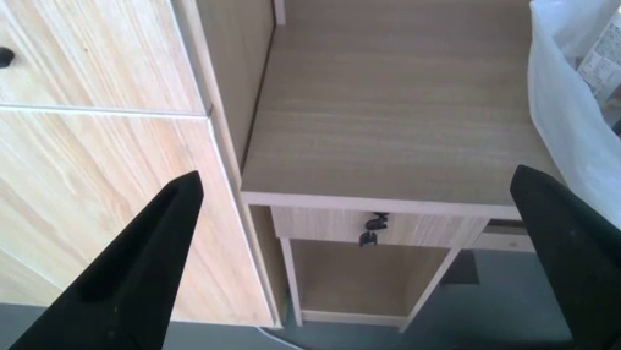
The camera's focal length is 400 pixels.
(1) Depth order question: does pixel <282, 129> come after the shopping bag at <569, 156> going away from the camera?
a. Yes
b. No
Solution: a.
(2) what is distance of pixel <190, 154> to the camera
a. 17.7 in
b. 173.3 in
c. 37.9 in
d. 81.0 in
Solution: a.
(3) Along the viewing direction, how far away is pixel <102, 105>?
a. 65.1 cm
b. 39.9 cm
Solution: b.
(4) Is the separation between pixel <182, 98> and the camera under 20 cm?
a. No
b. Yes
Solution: a.
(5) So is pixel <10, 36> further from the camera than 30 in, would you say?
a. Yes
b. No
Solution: b.
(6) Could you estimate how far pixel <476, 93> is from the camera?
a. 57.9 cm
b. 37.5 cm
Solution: a.
